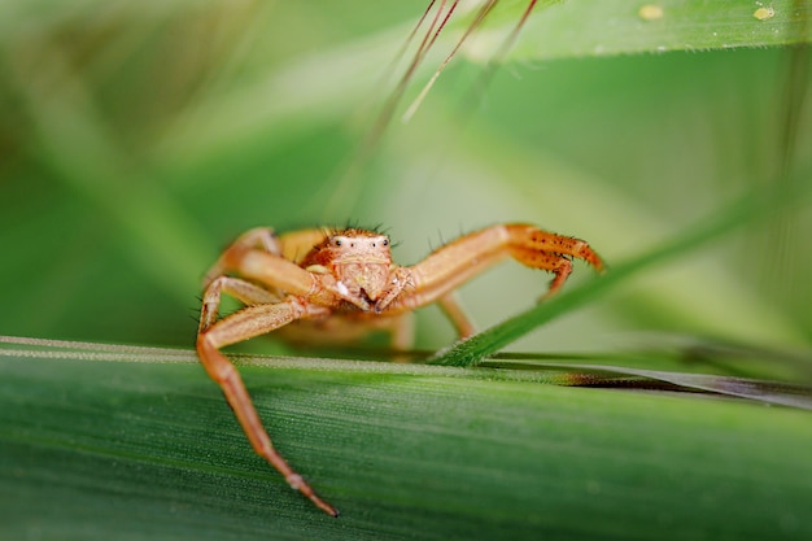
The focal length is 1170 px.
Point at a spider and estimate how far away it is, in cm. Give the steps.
Pixel: (349, 297)
Edges: (197, 340), (579, 239)
Size in pixels = sqrt((579 - 197)^2 + (340 - 239)^2) = 395 px
Physical size: about 1.2 cm
Depth = focal length * physical size / size in pixels = 1170 * 1.2 / 395 = 3.6 cm
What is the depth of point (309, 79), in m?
0.041
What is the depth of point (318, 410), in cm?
2.8
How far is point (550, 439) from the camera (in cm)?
2.5
